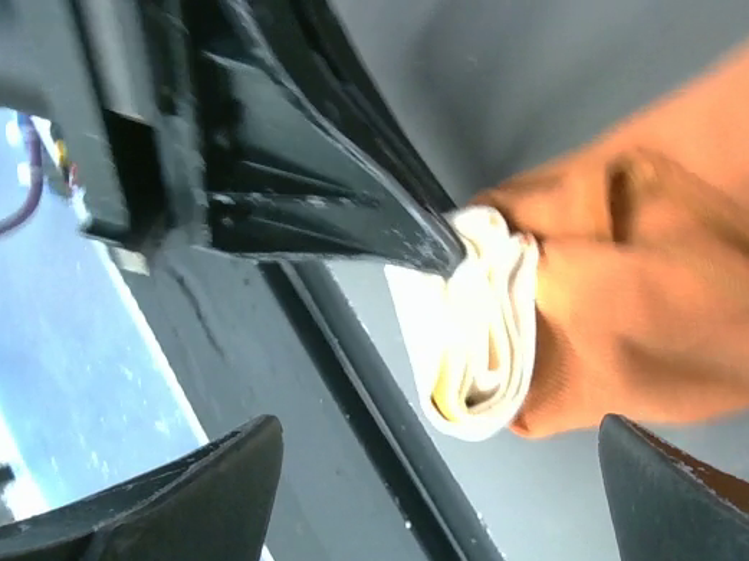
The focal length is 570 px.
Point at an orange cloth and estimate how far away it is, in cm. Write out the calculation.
Position in the image: (728, 238)
Edges: (693, 83), (718, 414)
Span in pixels = √((718 − 693)² + (414 − 83)²) = 332 px
True span ≈ 8.9 cm
Depth = focal length × true span ÷ span in pixels = 570 × 8.9 ÷ 332 = 15.3 cm
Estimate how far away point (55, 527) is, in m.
0.076
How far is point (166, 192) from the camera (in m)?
0.154
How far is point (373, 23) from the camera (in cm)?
20.8
